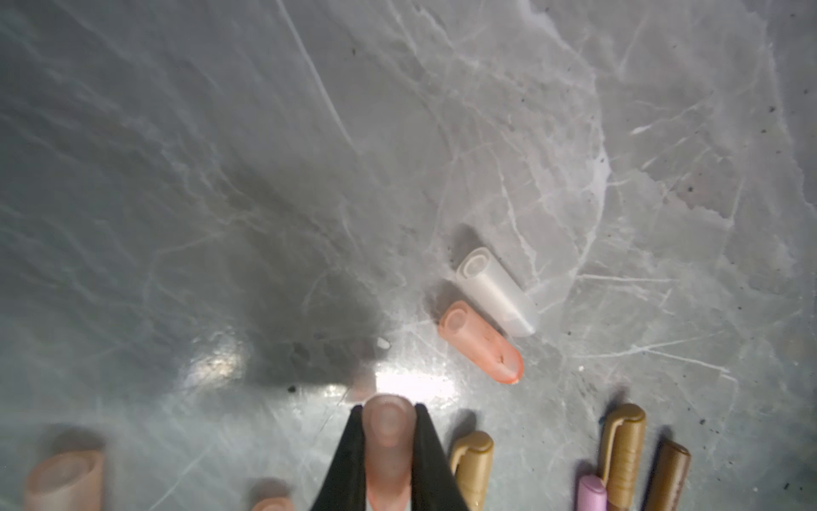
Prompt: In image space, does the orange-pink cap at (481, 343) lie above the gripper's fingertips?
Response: Yes

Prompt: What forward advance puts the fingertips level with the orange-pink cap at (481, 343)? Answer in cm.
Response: 2.1 cm

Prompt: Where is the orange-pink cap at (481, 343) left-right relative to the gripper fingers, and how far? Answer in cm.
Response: Right: 3.5 cm

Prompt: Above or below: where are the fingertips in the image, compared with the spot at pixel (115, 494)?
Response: Above

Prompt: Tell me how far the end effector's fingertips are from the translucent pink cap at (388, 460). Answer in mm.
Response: 18 mm

